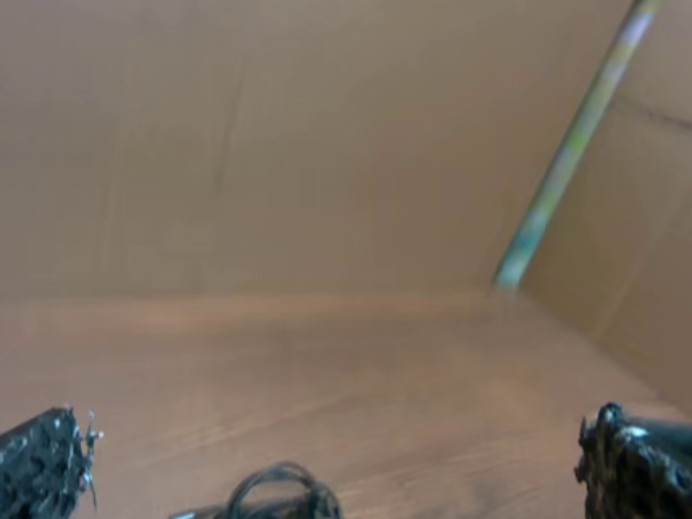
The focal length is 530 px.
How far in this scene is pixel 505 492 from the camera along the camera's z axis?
623mm

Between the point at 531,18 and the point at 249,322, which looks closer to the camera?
the point at 249,322

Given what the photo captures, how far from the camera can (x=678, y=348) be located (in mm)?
932

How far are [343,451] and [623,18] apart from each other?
0.910 m

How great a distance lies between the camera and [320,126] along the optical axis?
76.5cm

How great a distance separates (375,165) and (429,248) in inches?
9.48

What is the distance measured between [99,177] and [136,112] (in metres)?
0.094

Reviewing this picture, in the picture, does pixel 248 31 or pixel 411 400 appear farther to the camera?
pixel 411 400

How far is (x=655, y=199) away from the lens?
3.161ft

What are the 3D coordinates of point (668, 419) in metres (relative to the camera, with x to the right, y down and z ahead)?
(0.543, 0.270, 0.887)

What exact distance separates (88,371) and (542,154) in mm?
888

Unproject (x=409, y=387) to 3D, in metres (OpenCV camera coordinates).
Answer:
(0.090, 0.181, 0.750)

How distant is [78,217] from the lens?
25.80 inches

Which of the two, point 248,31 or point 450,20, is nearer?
point 248,31

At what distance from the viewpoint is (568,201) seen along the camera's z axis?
3.648ft

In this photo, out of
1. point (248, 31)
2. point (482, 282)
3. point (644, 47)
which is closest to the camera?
point (248, 31)

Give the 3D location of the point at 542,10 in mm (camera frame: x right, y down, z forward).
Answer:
(321, -407, 853)

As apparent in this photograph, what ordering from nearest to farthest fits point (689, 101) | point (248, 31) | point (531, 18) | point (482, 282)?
point (248, 31) < point (531, 18) < point (689, 101) < point (482, 282)

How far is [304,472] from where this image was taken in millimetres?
556

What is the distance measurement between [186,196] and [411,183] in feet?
1.271

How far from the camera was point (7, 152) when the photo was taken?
0.579 metres

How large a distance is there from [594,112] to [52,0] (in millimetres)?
955

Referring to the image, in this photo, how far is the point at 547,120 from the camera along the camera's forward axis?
3.280 feet
